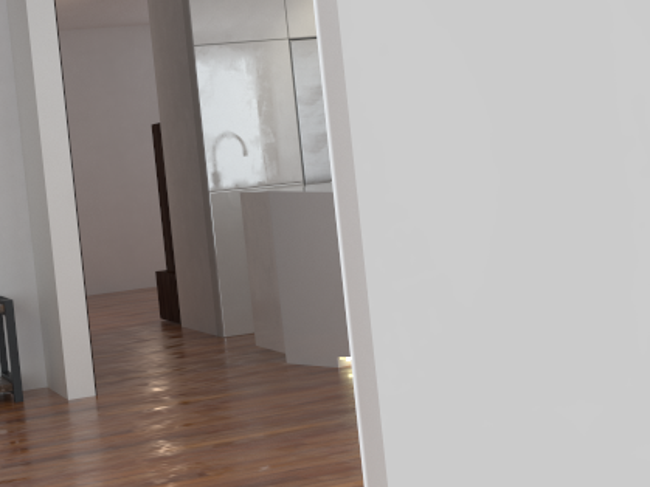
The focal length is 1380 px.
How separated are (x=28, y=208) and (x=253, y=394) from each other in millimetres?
1701

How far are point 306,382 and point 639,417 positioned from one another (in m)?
3.97

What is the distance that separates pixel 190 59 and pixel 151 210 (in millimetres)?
4696

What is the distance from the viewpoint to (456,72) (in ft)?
8.09

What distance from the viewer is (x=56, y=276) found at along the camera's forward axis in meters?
6.64

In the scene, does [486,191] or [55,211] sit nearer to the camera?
[486,191]

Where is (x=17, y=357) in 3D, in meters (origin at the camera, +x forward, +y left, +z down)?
(6.74, 1.52, 0.56)

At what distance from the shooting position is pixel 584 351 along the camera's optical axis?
8.44 feet

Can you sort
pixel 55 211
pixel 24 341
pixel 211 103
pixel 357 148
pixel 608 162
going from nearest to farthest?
pixel 357 148 → pixel 608 162 → pixel 55 211 → pixel 24 341 → pixel 211 103

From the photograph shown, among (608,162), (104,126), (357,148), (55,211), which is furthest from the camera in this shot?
(104,126)

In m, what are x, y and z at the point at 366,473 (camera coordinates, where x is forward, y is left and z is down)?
(2.51, -0.07, 0.41)

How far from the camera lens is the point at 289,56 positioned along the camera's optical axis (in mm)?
8697

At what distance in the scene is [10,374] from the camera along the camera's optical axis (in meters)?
6.95

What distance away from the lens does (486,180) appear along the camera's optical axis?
2.49 meters

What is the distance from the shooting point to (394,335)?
7.97ft

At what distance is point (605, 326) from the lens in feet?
8.50

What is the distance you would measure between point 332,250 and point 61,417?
1.57 meters

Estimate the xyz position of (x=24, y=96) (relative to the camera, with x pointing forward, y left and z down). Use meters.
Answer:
(6.89, 1.53, -0.74)

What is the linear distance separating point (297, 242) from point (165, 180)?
2.77m

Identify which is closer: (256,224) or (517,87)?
(517,87)

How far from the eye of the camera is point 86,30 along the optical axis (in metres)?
12.8

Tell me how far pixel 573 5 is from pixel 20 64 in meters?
4.78

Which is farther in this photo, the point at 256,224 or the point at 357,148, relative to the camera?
the point at 256,224
